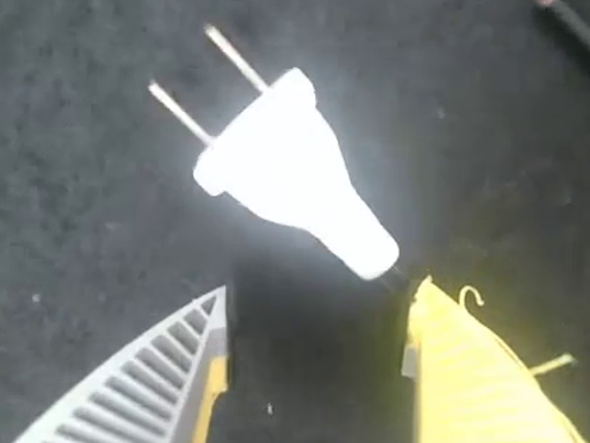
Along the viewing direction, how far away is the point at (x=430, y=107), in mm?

116 mm

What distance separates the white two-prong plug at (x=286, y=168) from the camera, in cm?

12.0 cm

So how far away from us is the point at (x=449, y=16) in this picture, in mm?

110 mm

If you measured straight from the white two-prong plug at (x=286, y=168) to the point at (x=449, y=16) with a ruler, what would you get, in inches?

1.5 in

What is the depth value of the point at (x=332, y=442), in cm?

14.3 cm

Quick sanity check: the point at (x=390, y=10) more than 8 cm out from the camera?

yes

